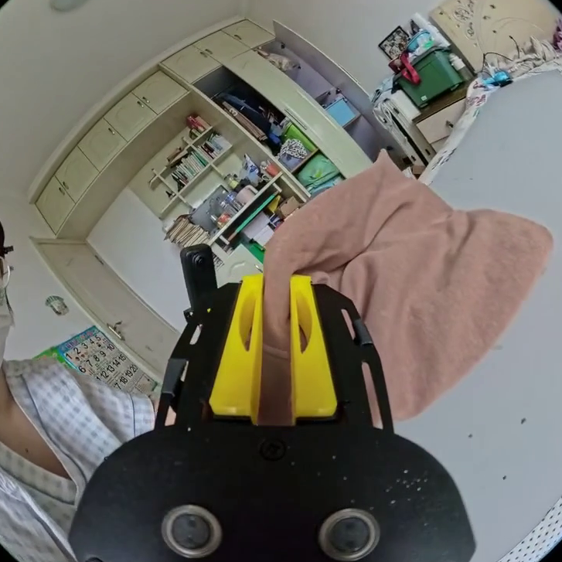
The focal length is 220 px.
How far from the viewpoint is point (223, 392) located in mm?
62

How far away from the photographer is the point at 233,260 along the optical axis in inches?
75.30

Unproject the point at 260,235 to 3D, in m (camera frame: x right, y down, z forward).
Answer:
(-0.208, -0.456, 2.146)

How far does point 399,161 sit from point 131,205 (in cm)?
305.6

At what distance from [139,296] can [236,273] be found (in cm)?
134.0

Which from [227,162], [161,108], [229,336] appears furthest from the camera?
[227,162]

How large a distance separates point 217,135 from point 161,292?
6.250 ft

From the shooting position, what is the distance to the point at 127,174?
1.930 m

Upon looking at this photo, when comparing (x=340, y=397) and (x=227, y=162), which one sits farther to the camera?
(x=227, y=162)

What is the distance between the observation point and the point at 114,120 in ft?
4.691

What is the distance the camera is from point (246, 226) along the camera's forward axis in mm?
2062

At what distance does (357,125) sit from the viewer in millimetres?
1990

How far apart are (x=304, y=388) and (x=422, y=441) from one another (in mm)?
129

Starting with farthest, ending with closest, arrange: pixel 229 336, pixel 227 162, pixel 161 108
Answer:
pixel 227 162 → pixel 161 108 → pixel 229 336

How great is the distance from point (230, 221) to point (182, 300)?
1.162 metres

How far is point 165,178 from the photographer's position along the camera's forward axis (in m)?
2.121

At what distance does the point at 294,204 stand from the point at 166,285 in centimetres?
167.8

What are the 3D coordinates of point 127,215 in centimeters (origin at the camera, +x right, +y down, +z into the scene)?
(-180.1, -77.2, 212.0)

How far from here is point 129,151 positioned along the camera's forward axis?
66.18 inches

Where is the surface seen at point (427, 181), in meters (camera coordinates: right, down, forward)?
(0.367, -0.247, 0.440)

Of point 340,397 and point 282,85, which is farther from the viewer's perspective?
point 282,85

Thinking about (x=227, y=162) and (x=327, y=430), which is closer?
(x=327, y=430)

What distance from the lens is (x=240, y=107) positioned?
1.679m
